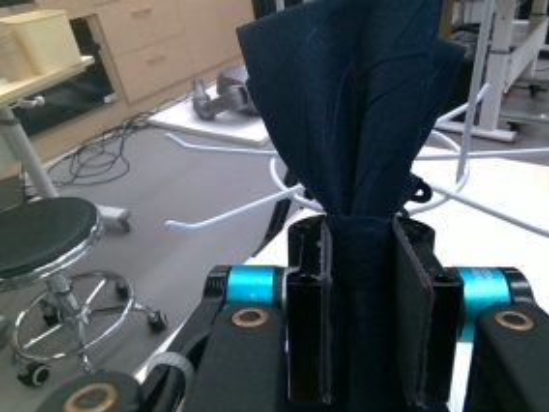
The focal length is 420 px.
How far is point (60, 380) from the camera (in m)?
1.11
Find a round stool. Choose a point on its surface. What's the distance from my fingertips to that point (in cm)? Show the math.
Where the fingertips would meet: pixel (355, 255), depth ≈ 11.2 cm
Round stool: pixel (16, 252), depth ≈ 89.9 cm
Ahead = object depth - fingertip depth = 89.9 - 11.2 = 78.7 cm
Right of the fingertips ≈ -65.9 cm
Down from the fingertips ≈ 4.1 cm
Total distance = √(ahead² + right² + down²) = √(78.7² + (-65.9)² + 4.1²) = 102.7 cm
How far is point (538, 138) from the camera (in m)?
1.98
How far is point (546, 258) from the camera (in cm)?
43.6
